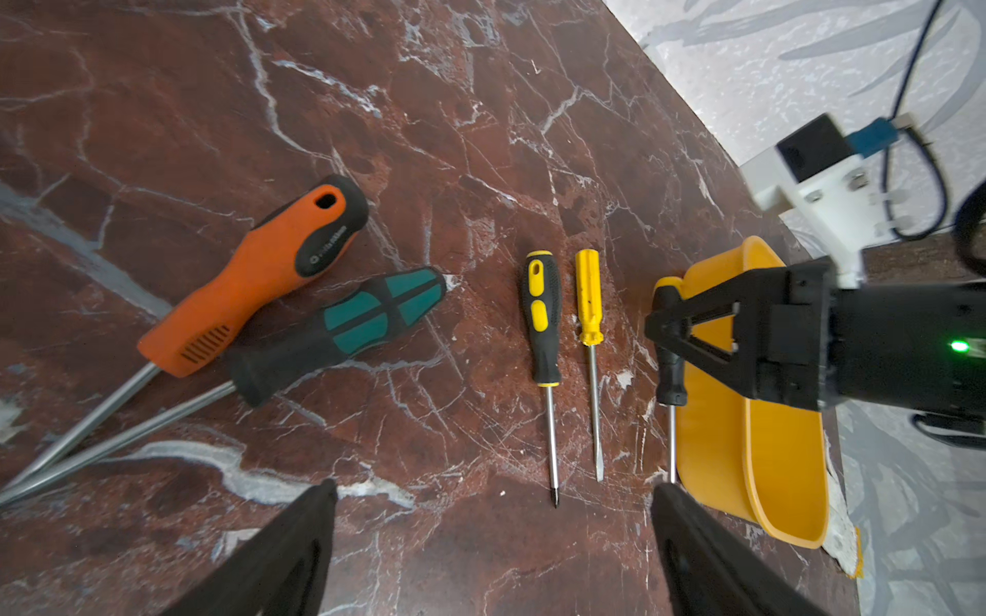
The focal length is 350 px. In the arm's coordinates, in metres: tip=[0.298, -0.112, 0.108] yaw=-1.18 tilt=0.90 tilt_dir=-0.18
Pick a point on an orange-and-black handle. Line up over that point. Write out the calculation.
Orange-and-black handle: pixel (296, 242)
Where the gripper would land: (381, 456)
Offset right in the picture ≈ -0.051 m
Offset up in the picture ≈ 0.084 m
Picture right, in the arm's axes = (cos(yaw), sin(yaw)) = (cos(-1.18), sin(-1.18)) = (0.381, -0.925)
Picture up, in the arm's axes = (-sin(yaw), cos(yaw)) = (0.925, 0.381)
Move = offset right × picture right + offset up × picture up = -0.051 × (0.381, -0.925) + 0.084 × (0.925, 0.381) = (0.058, 0.079) m
New position = tip + move = (0.298, -0.112) + (0.058, 0.079) = (0.356, -0.033) m
Length of the move = √(0.058² + 0.079²) = 0.098 m
Lined up before moving (within 0.02 m)? 0.098 ≥ 0.02, so no
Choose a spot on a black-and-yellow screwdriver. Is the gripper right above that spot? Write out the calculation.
Black-and-yellow screwdriver: pixel (539, 278)
Where the gripper would land: (381, 456)
Offset right in the picture ≈ 0.087 m
Offset up in the picture ≈ 0.096 m
Picture right, in the arm's axes = (cos(yaw), sin(yaw)) = (cos(-1.18), sin(-1.18)) = (0.381, -0.925)
Picture up, in the arm's axes = (-sin(yaw), cos(yaw)) = (0.925, 0.381)
Move = offset right × picture right + offset up × picture up = 0.087 × (0.381, -0.925) + 0.096 × (0.925, 0.381) = (0.122, -0.044) m
New position = tip + move = (0.298, -0.112) + (0.122, -0.044) = (0.420, -0.156) m
Length of the move = √(0.122² + (-0.044)²) = 0.130 m
Lined up (within 0.02 m)? 0.130 ≥ 0.02, so no
